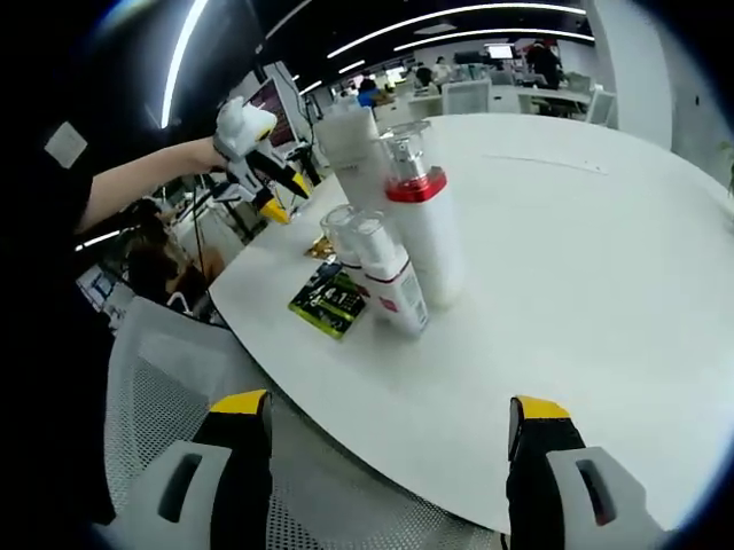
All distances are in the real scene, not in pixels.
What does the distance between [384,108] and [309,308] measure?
277.6cm

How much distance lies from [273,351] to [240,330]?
0.098m

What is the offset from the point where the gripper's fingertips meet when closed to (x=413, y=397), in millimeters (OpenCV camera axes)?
(13, 37, 55)

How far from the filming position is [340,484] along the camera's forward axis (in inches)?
6.15

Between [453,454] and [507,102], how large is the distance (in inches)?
98.76

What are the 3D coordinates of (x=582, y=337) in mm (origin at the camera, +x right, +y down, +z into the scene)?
(177, 47, 157)

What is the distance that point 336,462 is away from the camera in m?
0.176

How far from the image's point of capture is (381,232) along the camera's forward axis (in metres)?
0.149

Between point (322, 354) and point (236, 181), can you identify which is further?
point (236, 181)

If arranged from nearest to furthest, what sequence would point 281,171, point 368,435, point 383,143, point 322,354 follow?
point 383,143 < point 368,435 < point 322,354 < point 281,171

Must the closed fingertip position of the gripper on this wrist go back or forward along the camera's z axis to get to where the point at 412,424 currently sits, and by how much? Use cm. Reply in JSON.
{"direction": "forward", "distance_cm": 3.9}

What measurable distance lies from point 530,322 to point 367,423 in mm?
168

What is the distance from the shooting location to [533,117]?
65.5 cm

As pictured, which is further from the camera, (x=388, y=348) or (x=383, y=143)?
(x=388, y=348)

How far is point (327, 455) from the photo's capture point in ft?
0.602

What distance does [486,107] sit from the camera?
141.2 centimetres

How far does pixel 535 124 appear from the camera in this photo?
1.917 feet

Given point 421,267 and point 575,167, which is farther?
point 575,167

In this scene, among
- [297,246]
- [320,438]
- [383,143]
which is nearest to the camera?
[383,143]

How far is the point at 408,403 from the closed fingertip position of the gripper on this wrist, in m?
0.068

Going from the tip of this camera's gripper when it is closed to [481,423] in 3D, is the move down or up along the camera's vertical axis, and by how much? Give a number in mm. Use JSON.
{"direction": "down", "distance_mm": 49}

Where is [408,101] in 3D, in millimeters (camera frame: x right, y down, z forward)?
(270, -1940, 2004)

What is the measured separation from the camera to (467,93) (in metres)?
1.295

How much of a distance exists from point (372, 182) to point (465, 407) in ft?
0.617

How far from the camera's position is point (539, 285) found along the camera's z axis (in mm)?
209

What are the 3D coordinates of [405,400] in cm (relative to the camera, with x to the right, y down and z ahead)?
(1.8, 9.6, 18.2)

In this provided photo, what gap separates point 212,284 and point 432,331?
0.530m
